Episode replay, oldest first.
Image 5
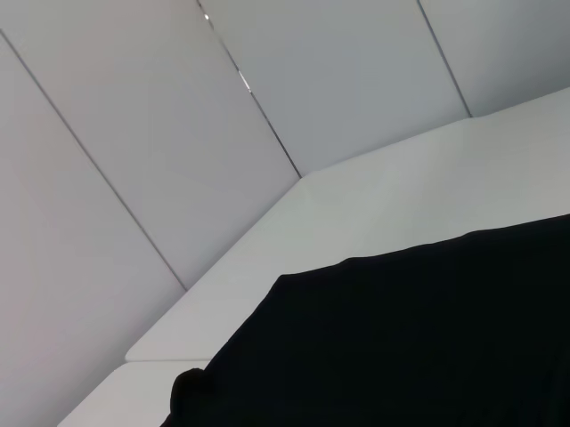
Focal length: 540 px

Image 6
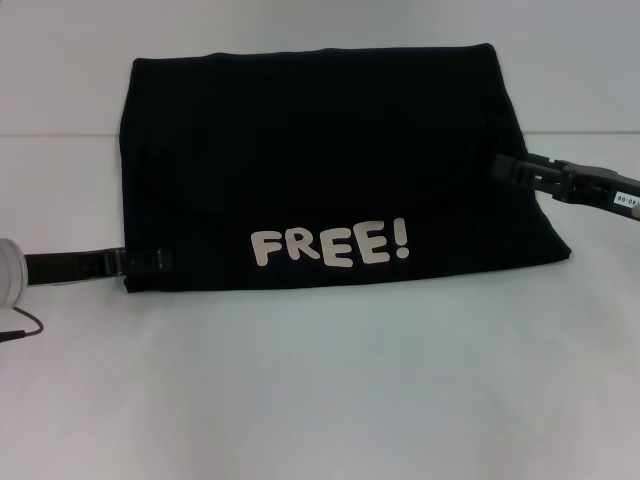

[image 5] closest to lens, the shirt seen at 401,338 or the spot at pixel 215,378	The shirt seen at 401,338
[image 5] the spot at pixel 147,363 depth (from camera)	75.6 cm
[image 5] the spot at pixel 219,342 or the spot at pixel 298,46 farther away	The spot at pixel 298,46
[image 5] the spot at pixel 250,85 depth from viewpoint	111.8 cm
